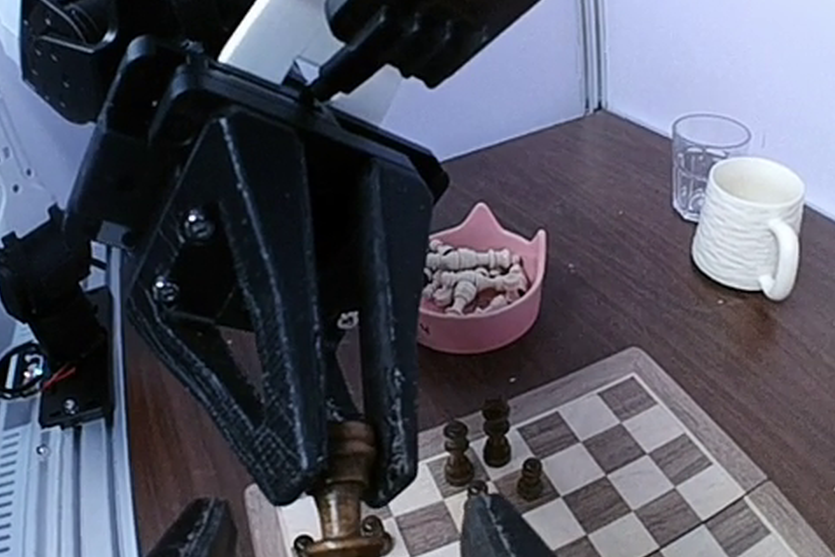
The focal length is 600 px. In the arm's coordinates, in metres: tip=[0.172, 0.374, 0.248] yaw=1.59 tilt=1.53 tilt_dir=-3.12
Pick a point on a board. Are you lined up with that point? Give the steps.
Board: pixel (655, 510)
Where the gripper would land, going straight down: (351, 532)
Offset right in the image ≈ 0.135 m
Offset up in the image ≈ 0.107 m
Image right, in the arm's axes = (cos(yaw), sin(yaw)) = (cos(1.59), sin(1.59)) = (-0.019, 1.000)
Image up, in the arm's axes = (-sin(yaw), cos(yaw)) = (-1.000, -0.019)
Move = offset right × image right + offset up × image up = 0.135 × (-0.019, 1.000) + 0.107 × (-1.000, -0.019) = (-0.110, 0.133) m
Target = tip + move = (0.172, 0.374) + (-0.110, 0.133) = (0.062, 0.507) m
Length of the move = √((-0.110)² + 0.133²) = 0.173 m
Lined up (within 0.02 m)? 0.173 ≥ 0.02, so no
